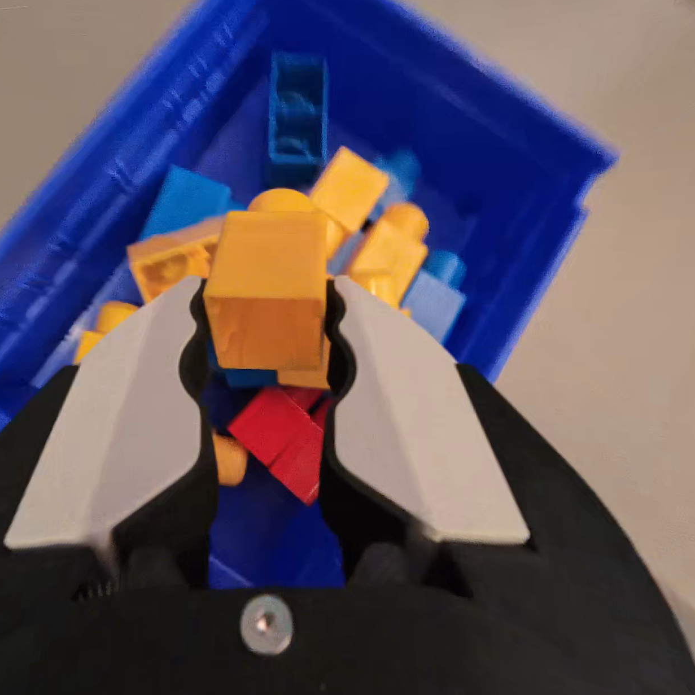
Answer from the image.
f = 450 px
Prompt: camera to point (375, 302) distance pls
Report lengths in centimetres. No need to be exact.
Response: 12 cm

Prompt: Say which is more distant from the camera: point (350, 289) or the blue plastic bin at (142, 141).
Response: the blue plastic bin at (142, 141)

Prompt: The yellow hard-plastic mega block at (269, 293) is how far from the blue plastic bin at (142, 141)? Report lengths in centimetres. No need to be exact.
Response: 16 cm

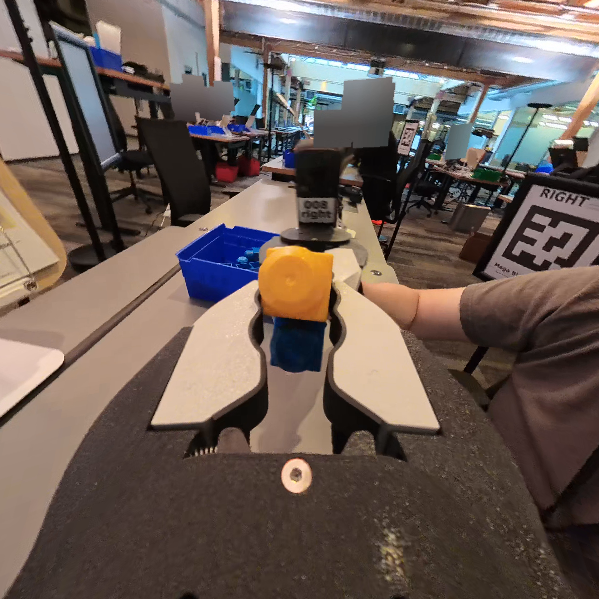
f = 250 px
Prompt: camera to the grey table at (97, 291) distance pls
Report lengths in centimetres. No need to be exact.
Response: 51 cm

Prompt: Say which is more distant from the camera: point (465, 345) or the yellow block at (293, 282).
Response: point (465, 345)

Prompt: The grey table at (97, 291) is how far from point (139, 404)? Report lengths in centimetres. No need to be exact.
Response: 58 cm

